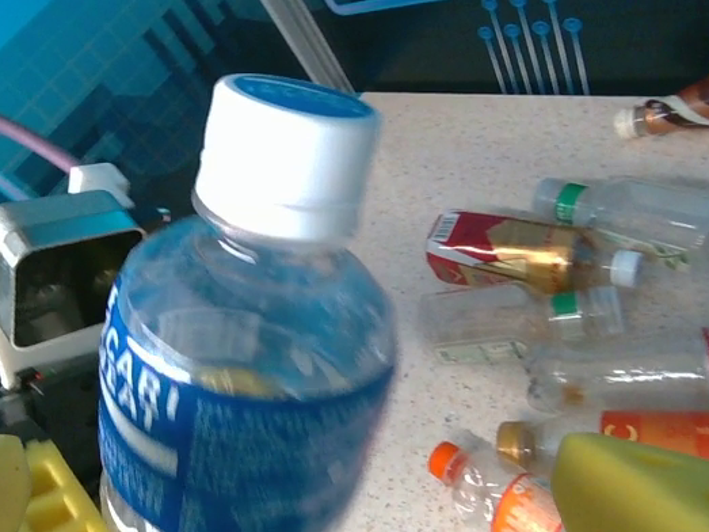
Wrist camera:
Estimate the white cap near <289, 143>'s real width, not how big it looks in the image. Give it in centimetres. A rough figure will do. Roughly 3 centimeters
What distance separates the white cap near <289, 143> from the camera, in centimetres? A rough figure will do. Roughly 9 centimeters
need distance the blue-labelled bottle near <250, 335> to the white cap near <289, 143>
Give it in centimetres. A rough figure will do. Roughly 3 centimeters
